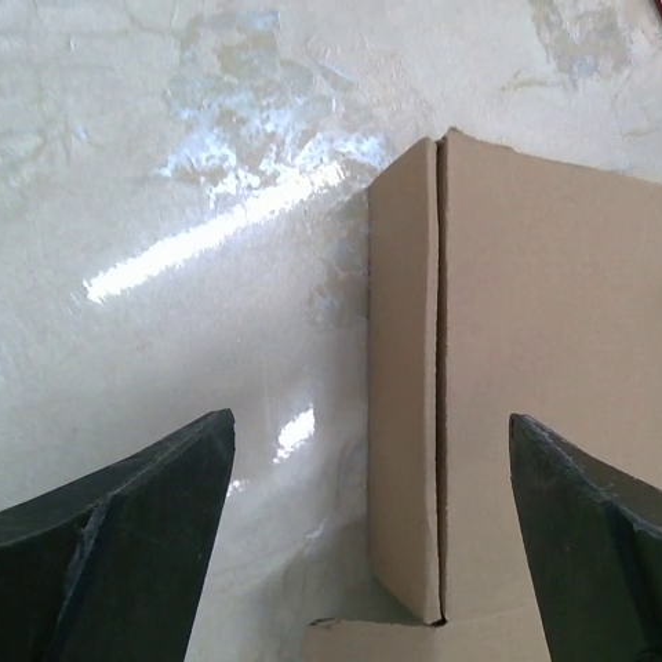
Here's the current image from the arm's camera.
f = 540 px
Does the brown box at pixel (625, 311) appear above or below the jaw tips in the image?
Above
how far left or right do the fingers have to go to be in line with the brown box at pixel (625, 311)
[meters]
Right: 0.111 m
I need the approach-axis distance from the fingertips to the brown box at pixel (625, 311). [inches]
3.5 in
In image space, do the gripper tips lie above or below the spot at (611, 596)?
Above
